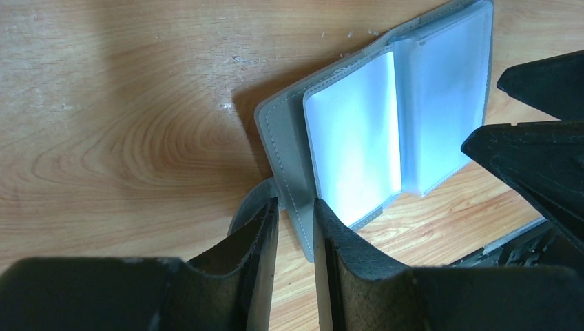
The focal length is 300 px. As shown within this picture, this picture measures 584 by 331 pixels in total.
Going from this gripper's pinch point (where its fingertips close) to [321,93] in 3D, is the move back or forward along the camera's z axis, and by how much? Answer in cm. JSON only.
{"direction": "back", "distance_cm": 2.5}

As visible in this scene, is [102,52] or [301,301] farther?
[301,301]

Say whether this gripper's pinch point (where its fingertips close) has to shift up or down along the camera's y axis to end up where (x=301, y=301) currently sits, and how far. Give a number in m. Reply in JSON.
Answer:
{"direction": "down", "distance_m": 0.072}

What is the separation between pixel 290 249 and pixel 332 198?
0.141 feet

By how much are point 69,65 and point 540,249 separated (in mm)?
501

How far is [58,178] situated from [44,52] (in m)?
0.04

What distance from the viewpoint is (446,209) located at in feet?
0.81

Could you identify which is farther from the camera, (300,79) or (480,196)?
(480,196)

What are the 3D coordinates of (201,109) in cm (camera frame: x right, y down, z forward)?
(-3.8, -2.3, 11.6)

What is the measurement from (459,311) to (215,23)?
0.11 m

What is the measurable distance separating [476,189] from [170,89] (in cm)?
25.9

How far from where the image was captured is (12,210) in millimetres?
99

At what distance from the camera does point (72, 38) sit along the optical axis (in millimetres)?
89

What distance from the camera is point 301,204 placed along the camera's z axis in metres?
0.15

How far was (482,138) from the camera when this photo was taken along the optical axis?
0.387 ft

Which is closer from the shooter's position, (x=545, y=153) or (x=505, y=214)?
(x=545, y=153)

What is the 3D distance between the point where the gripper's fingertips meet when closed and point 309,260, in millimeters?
48

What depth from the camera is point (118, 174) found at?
11.1cm

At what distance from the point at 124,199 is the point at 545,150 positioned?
157 mm

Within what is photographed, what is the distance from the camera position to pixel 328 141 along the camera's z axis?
0.14m

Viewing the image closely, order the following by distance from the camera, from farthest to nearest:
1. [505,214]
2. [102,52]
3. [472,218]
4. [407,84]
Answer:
1. [505,214]
2. [472,218]
3. [407,84]
4. [102,52]

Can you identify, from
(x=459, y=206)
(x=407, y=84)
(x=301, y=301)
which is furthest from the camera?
(x=459, y=206)

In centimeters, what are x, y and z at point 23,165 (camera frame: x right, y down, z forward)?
(-8.9, -0.1, 9.5)

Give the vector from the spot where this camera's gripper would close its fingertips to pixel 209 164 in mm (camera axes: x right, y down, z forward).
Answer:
(-36, -19, -22)

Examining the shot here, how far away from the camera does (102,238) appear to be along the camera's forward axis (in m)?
0.12

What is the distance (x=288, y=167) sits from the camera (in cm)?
13.5

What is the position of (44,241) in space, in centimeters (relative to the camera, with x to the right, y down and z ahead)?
(-9.2, 2.6, 10.8)
